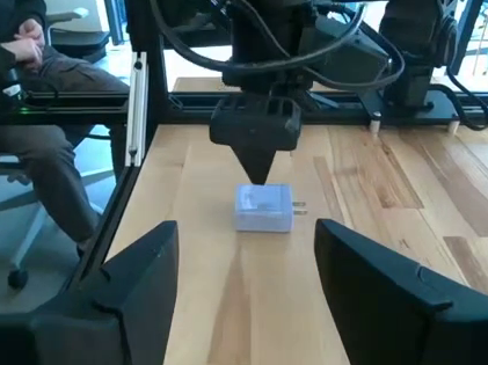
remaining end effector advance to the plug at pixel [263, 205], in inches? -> I'd say 9.1 inches.
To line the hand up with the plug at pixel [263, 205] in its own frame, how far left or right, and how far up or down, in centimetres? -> Move the gripper 3.3 centimetres right and 10.2 centimetres down.
